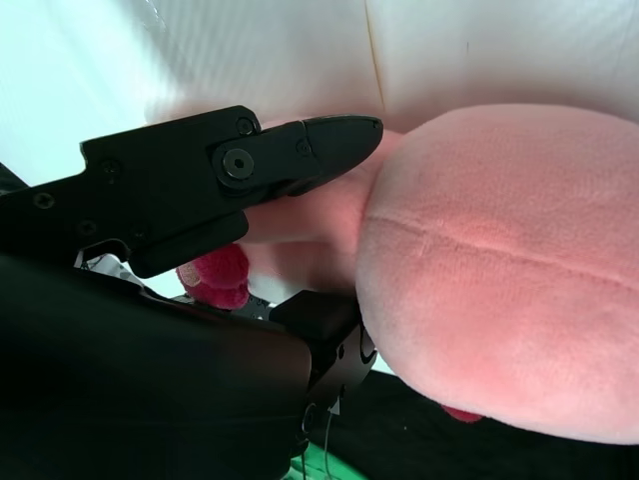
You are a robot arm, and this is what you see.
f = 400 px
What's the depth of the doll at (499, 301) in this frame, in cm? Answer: The z-distance from the camera to the doll at (499, 301) is 9.0 cm.
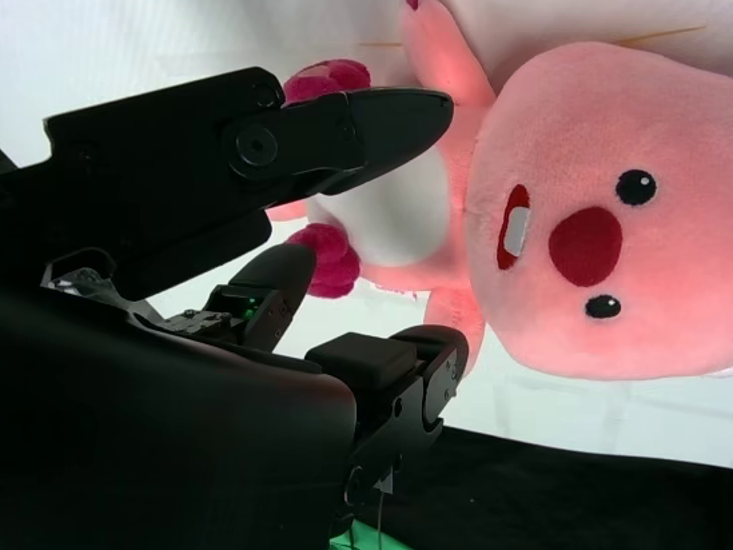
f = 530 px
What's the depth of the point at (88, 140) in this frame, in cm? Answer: The z-distance from the camera to the point at (88, 140) is 6.9 cm.
